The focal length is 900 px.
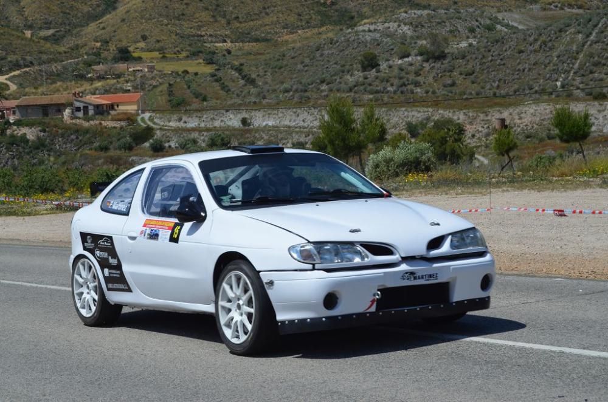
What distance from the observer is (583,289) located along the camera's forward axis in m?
10.1

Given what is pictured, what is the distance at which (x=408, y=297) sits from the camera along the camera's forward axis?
684 cm

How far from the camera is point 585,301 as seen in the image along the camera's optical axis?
9.17 metres

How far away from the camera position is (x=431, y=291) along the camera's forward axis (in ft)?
22.8

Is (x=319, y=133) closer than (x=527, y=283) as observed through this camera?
No

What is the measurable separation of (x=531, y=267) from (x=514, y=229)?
5.31m

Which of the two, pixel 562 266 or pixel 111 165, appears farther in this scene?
pixel 111 165

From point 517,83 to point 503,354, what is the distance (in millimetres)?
74530

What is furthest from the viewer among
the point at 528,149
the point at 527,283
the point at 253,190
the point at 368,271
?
the point at 528,149

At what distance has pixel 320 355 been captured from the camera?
709 centimetres

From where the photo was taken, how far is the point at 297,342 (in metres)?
7.68

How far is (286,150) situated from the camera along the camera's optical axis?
27.8ft

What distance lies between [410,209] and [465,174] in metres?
26.0

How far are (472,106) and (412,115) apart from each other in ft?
17.2

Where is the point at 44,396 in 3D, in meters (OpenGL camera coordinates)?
(-1.84, -1.39, -6.38)

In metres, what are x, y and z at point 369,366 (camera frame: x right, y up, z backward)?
(0.48, -1.21, -6.58)

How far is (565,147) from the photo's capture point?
52.7 meters

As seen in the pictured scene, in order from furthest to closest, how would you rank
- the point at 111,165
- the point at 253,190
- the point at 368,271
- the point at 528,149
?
the point at 111,165 → the point at 528,149 → the point at 253,190 → the point at 368,271

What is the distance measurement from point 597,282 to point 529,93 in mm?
66139

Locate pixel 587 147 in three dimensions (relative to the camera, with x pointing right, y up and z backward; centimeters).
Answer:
(1589, 299, -5047)

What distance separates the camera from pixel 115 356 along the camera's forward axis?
7.60m

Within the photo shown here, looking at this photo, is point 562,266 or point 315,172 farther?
point 562,266

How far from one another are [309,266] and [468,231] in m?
1.46
